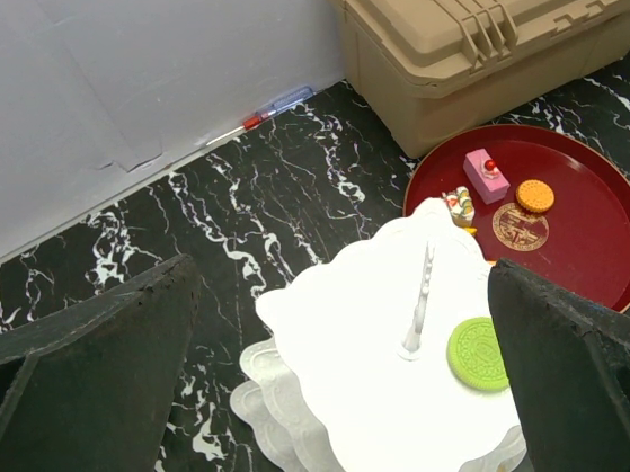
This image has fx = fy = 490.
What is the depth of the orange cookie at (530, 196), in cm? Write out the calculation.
Actual size ≈ 4.8 cm
Opposite edges: (516, 196), (553, 196)
Apparent size = 553 - 516 = 37 px
Distance = focal length · actual size / apparent size = 490 · 4.8 / 37 = 63.6 cm
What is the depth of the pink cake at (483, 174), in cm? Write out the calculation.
Actual size ≈ 7.3 cm
Opposite edges: (468, 153), (501, 199)
Apparent size = √((501 - 468)² + (199 - 153)²) = 57 px
Distance = focal length · actual size / apparent size = 490 · 7.3 / 57 = 62.8 cm
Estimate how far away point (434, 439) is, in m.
0.268
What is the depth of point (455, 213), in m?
0.598
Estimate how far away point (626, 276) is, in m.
0.582
